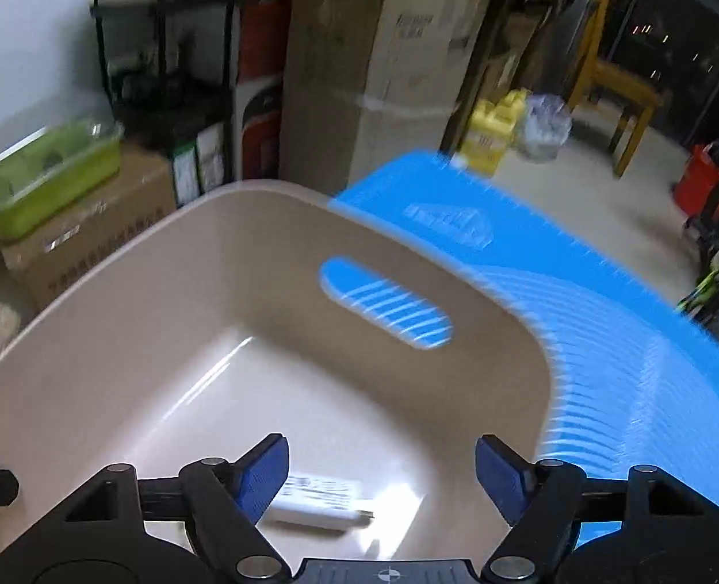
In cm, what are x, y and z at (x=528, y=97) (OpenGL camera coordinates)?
(67.2, 82.5, -154.6)

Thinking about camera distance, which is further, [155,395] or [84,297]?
[155,395]

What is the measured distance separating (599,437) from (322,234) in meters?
0.256

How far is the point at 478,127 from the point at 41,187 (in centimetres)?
121.8

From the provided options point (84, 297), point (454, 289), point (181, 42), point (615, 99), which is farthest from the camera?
point (615, 99)

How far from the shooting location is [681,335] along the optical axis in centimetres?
37.5

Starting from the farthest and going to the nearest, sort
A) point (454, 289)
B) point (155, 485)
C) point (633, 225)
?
1. point (633, 225)
2. point (454, 289)
3. point (155, 485)

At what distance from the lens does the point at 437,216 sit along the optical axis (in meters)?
0.428

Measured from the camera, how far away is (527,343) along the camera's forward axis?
18.9 centimetres

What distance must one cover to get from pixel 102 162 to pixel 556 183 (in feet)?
4.808

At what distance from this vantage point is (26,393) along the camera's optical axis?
0.497 feet

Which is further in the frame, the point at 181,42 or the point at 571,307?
the point at 181,42

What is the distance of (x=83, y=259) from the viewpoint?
0.727m

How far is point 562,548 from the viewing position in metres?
0.056

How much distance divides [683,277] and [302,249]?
5.153 feet

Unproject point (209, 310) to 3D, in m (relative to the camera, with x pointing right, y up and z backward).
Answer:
(-0.097, -0.010, -0.265)

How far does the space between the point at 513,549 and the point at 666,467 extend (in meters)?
0.329

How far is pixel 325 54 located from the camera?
0.795 metres

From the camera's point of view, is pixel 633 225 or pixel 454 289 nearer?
pixel 454 289

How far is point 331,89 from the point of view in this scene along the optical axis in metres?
0.840

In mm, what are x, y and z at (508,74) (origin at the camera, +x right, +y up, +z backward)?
(511, 799, -1335)

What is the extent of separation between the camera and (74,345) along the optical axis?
0.572ft

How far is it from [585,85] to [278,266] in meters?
1.767
